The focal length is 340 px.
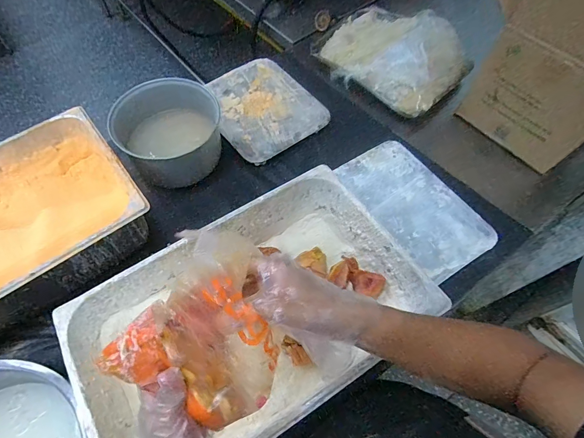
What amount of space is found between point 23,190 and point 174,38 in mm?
1385

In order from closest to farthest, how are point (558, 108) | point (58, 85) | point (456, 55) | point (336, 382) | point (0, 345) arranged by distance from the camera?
point (336, 382) → point (0, 345) → point (558, 108) → point (456, 55) → point (58, 85)

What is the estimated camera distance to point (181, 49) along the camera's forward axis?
1.811m

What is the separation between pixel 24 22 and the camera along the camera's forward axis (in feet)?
6.332

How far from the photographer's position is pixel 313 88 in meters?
0.990

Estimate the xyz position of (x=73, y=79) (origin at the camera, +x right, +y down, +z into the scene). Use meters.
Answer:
(-1.363, -0.865, 2.064)

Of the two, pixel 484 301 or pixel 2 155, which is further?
pixel 484 301

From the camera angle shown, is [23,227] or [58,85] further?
[58,85]

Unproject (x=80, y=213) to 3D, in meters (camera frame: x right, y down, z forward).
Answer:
(-0.481, -0.011, 0.742)

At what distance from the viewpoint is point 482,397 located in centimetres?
34.9

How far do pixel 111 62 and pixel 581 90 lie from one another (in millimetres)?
2305

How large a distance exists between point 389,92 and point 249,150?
370 mm

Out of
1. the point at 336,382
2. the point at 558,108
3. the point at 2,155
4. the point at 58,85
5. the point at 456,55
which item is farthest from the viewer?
the point at 58,85

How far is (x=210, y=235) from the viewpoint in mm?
383

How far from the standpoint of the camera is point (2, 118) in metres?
1.966

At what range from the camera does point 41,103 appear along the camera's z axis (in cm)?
202.1

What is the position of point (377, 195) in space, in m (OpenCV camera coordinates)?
(0.180, -0.048, 0.754)

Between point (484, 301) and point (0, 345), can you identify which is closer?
point (0, 345)

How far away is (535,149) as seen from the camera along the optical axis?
2.652 ft

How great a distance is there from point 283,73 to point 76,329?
768 mm

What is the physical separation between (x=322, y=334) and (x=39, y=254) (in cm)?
67.5

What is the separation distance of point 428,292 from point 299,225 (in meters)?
0.274

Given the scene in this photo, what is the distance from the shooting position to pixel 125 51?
2.119 m
